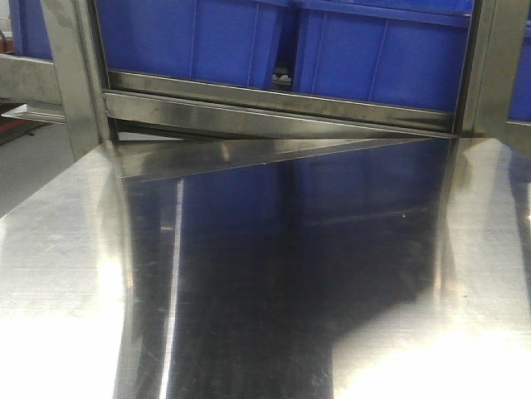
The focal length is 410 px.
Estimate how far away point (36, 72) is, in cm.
67.5
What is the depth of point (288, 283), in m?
0.311
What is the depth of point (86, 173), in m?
0.679
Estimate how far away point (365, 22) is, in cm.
66.3
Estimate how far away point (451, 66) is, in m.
0.685
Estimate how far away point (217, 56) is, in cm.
69.7
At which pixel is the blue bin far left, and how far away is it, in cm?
(31, 35), 70.4 cm
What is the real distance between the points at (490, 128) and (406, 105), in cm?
14.1
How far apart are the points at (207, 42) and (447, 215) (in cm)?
50.8
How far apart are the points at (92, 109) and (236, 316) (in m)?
0.500
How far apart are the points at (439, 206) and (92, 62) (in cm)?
62.8
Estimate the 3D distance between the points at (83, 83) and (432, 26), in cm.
55.9
